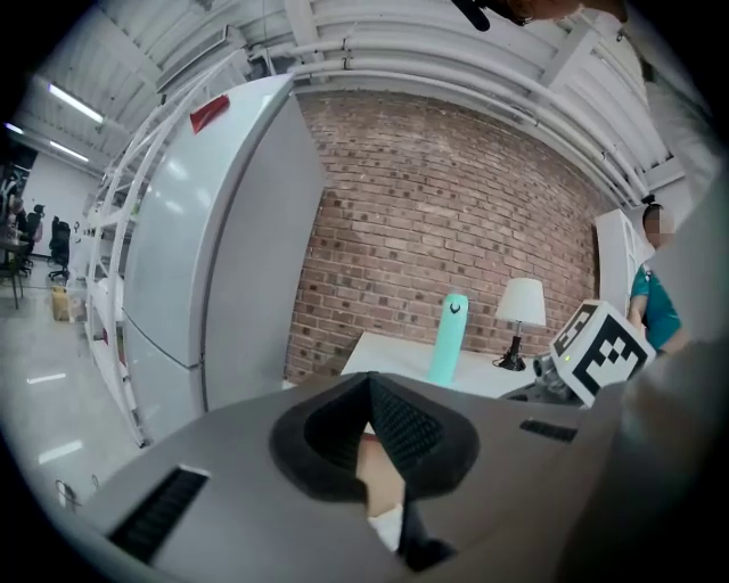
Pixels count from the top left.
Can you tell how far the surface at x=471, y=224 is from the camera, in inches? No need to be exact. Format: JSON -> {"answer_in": 32}
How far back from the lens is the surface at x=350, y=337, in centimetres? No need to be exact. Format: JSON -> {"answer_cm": 83}
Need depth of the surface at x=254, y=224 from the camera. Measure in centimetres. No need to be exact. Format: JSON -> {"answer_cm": 42}
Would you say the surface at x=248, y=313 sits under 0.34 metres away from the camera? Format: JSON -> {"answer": false}
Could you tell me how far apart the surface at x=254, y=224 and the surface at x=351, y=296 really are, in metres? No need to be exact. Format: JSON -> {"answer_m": 0.53}
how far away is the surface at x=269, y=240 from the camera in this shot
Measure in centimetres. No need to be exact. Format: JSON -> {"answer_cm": 50}
